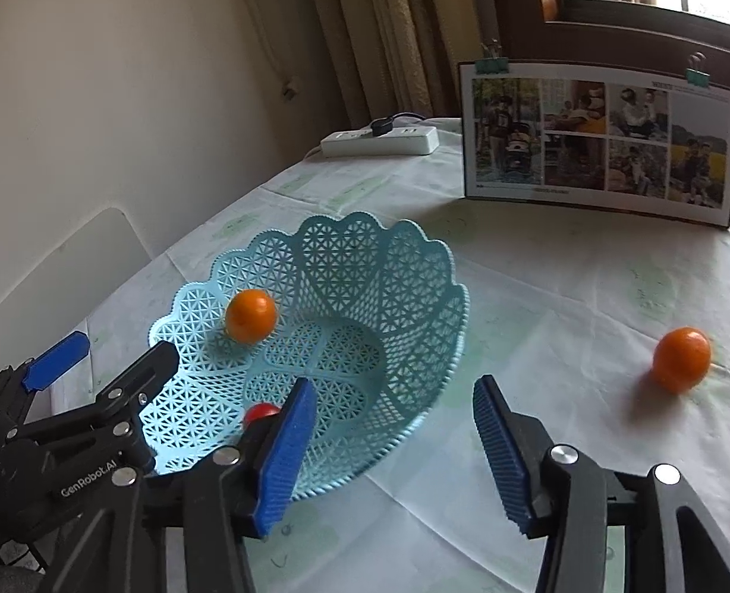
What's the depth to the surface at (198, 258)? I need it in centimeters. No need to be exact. Close to 42 centimeters.
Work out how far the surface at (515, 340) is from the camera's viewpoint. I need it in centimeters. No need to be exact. 22 centimeters, roughly.
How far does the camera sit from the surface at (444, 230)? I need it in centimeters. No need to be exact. Maybe 33 centimeters.
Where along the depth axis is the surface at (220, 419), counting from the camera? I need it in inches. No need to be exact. Approximately 9 inches.
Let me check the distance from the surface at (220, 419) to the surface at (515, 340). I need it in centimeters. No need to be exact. Estimated: 20 centimeters.
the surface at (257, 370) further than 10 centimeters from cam yes
